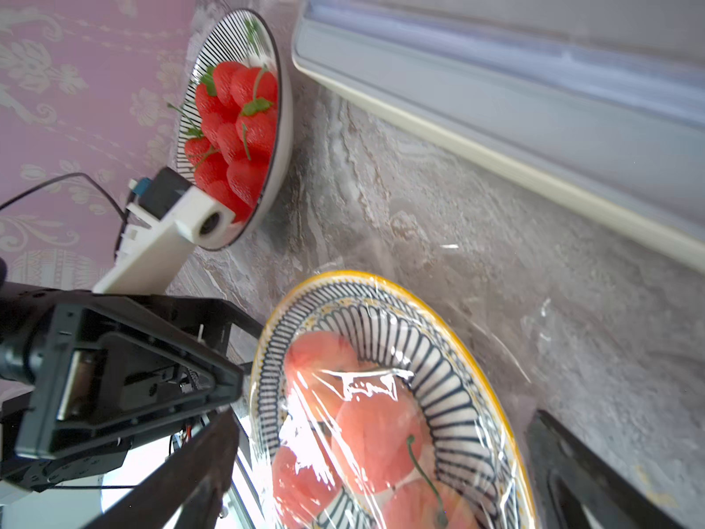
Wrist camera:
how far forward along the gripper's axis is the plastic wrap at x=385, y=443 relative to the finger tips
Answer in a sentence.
The plastic wrap at x=385, y=443 lies ahead of the gripper tips, along the gripper axis, by 3.0 cm.
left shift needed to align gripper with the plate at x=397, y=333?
no
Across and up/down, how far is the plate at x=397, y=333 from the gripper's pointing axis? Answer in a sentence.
Aligning the claw with the plate at x=397, y=333 in gripper coordinates takes 1.0 cm right and 2.8 cm down.
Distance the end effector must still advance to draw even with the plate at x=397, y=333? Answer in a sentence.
The along-axis distance from the fingertips to the plate at x=397, y=333 works out to 7.8 cm.
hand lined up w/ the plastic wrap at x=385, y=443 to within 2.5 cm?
no
